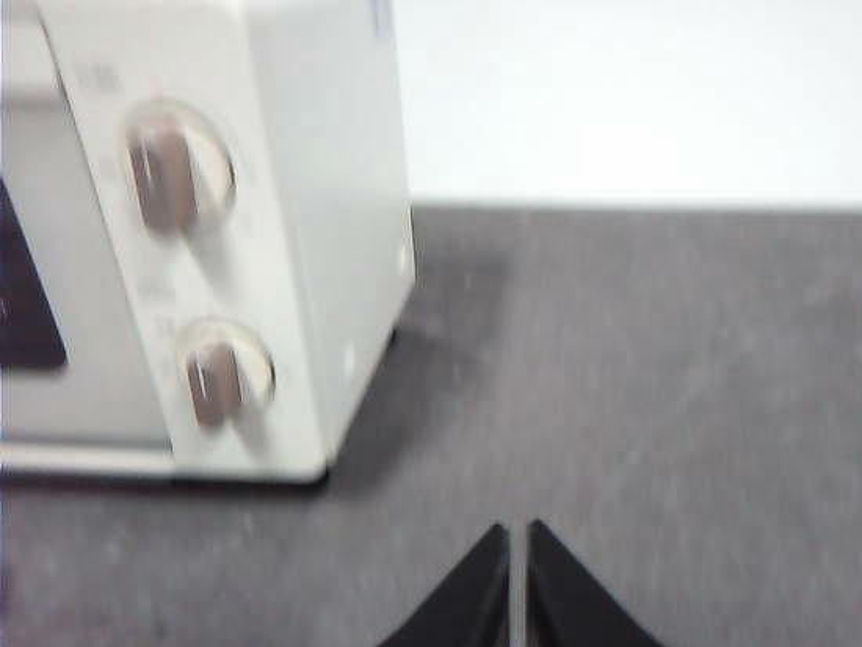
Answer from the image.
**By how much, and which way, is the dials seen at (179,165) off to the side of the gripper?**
Estimate: 0.106 meters to the left.

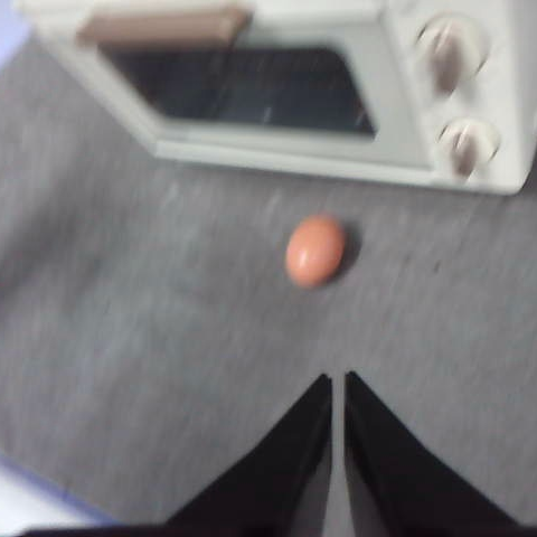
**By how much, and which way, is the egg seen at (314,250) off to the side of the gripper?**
Estimate: 0.016 meters to the left.

